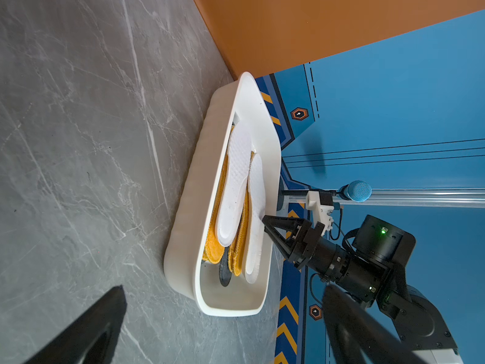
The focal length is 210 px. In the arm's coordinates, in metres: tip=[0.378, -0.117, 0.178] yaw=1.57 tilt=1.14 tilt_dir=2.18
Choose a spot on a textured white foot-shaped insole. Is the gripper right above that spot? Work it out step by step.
Textured white foot-shaped insole: at (239, 143)
Spot straight below the gripper: (59, 253)
Gap right in the image ≈ 0.243 m
Gap up in the image ≈ 0.136 m
Image right, in the arm's axes = (cos(yaw), sin(yaw)) = (cos(1.57), sin(1.57)) = (0.001, 1.000)
Image up, in the arm's axes = (-sin(yaw), cos(yaw)) = (-1.000, 0.001)
Move = gap right × image right + gap up × image up = 0.243 × (0.001, 1.000) + 0.136 × (-1.000, 0.001) = (-0.136, 0.243) m
Target = tip + move = (0.378, -0.117) + (-0.136, 0.243) = (0.242, 0.126) m
Length of the move = √((-0.136)² + 0.243²) = 0.278 m
Lined up (within 0.02 m)? 0.278 ≥ 0.02, so no
